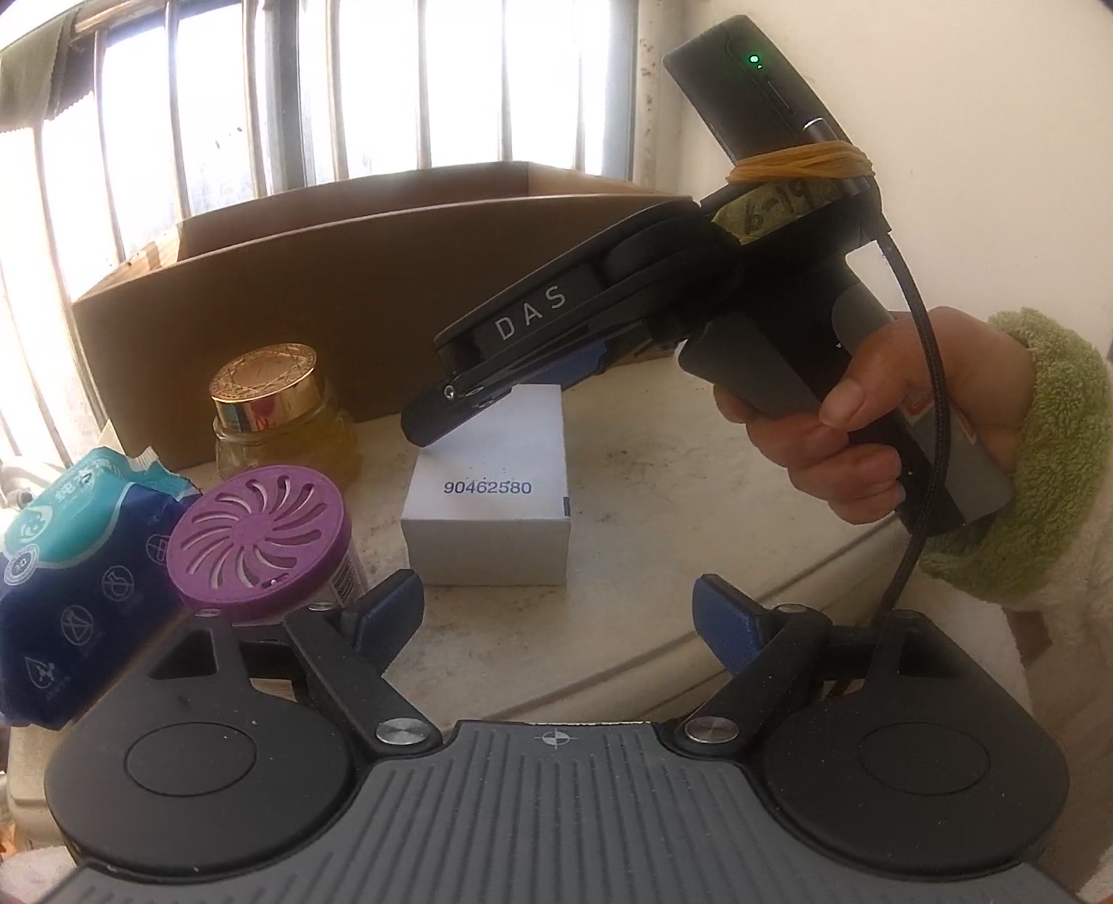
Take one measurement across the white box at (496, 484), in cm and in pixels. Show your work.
Actual size ≈ 5.9 cm
Edge pixels: (408, 484), (567, 484)
Size in pixels = 567 - 408 = 159 px
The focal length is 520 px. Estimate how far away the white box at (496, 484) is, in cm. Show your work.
Distance = focal length * actual size / size in pixels = 520 * 5.9 / 159 = 19.3 cm
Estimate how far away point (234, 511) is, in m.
0.155
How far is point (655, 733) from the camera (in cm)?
6.3
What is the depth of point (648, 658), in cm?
17.5
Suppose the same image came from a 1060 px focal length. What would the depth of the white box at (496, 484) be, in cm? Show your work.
Distance = focal length * actual size / size in pixels = 1060 * 5.9 / 159 = 39.3 cm
